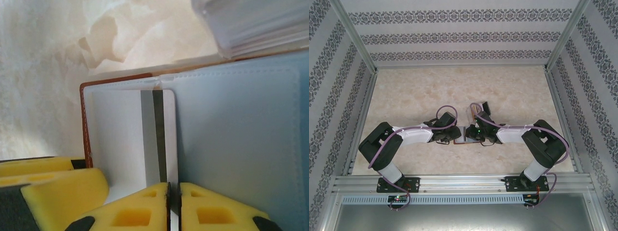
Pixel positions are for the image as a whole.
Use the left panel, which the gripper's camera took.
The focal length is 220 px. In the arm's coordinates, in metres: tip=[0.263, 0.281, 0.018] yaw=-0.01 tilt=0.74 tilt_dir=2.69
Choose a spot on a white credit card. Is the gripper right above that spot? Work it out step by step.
White credit card: pixel (169, 137)
Going straight down, the gripper lands at: (187, 185)
Gap right in the picture ≈ -0.001 m
Gap up in the picture ≈ 0.025 m
Picture right, in the arm's axes = (cos(yaw), sin(yaw)) = (cos(-0.01), sin(-0.01)) = (1.000, -0.010)
Picture up, in the arm's axes = (-sin(yaw), cos(yaw)) = (0.010, 1.000)
Move = gap right × picture right + gap up × picture up = -0.001 × (1.000, -0.010) + 0.025 × (0.010, 1.000) = (-0.001, 0.025) m
Target = tip + move = (0.263, 0.281) + (-0.001, 0.025) = (0.262, 0.306) m
Distance to move = √((-0.001)² + 0.025²) = 0.025 m
Lined up (within 0.02 m)? 0.025 ≥ 0.02, so no
